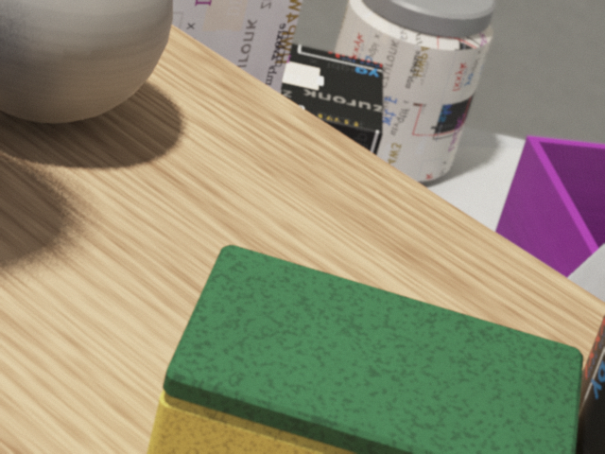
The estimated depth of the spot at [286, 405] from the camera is 36.7 cm.
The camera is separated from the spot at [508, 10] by 323.3 cm.
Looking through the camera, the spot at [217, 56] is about 58.1 cm away.
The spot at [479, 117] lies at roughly 284.9 cm from the camera.
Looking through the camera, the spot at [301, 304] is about 39.9 cm away.
